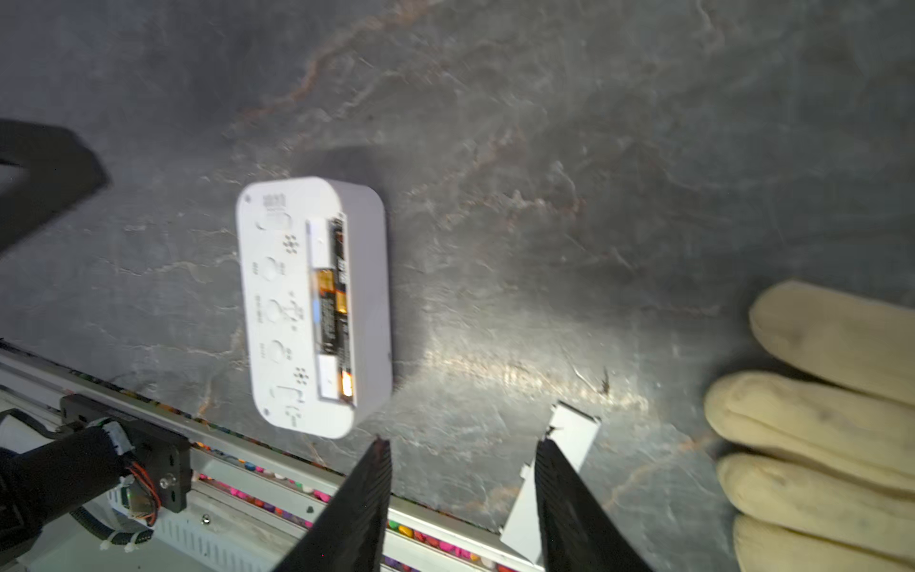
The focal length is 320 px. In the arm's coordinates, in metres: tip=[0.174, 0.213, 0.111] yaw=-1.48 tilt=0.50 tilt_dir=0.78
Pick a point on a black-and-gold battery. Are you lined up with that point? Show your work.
Black-and-gold battery: pixel (341, 307)
Where the gripper would land: (518, 356)
Error right in the picture ≈ -0.087 m
Error up in the picture ≈ 0.029 m
Picture right, in the arm's axes = (cos(yaw), sin(yaw)) = (cos(-1.48), sin(-1.48)) = (0.091, -0.996)
Picture up, in the arm's axes = (-sin(yaw), cos(yaw)) = (0.996, 0.091)
Move = error right × picture right + error up × picture up = -0.087 × (0.091, -0.996) + 0.029 × (0.996, 0.091) = (0.021, 0.089) m
New position = tip + move = (0.174, 0.213) + (0.021, 0.089) = (0.195, 0.302) m
Length of the move = √(0.021² + 0.089²) = 0.091 m
Lined up (within 0.02 m)? 0.091 ≥ 0.02, so no
